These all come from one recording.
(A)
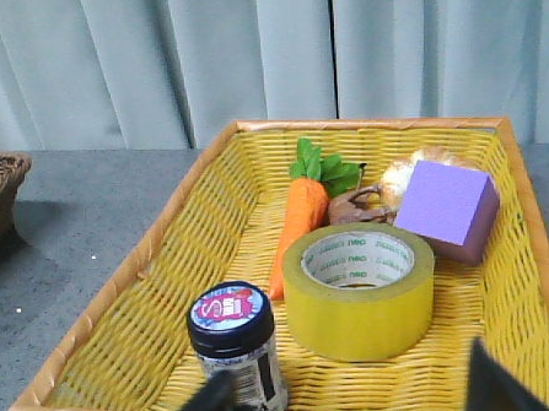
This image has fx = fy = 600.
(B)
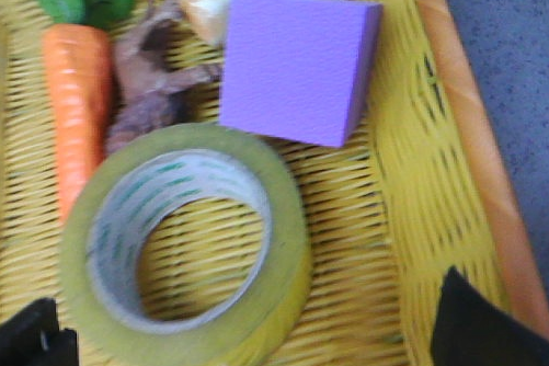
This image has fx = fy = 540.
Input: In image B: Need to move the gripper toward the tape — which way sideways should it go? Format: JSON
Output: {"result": "left"}
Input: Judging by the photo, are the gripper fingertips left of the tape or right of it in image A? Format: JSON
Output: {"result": "left"}
